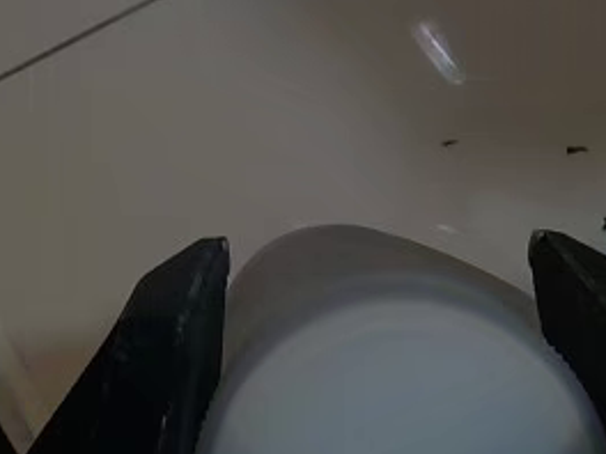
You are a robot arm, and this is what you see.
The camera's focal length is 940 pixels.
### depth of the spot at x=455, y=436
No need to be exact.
8cm from the camera.

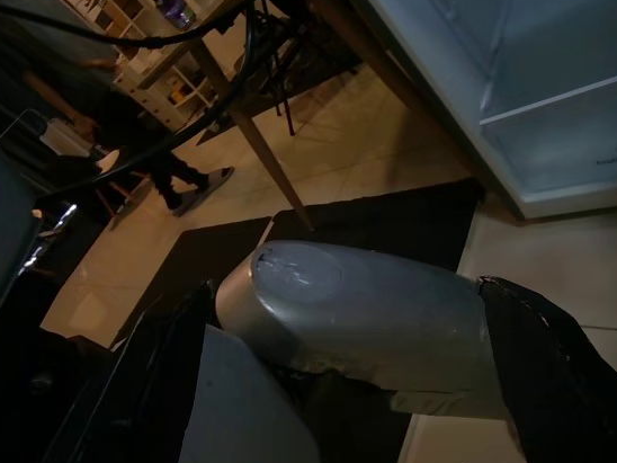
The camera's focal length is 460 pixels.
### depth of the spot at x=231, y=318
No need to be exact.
27cm from the camera.

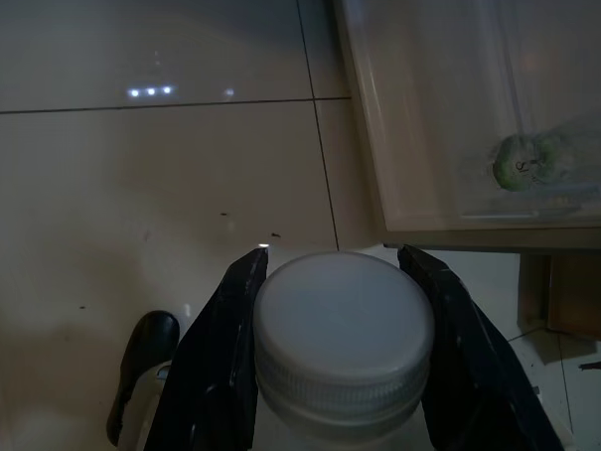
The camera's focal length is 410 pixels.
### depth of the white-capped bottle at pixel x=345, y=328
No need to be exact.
7cm from the camera.

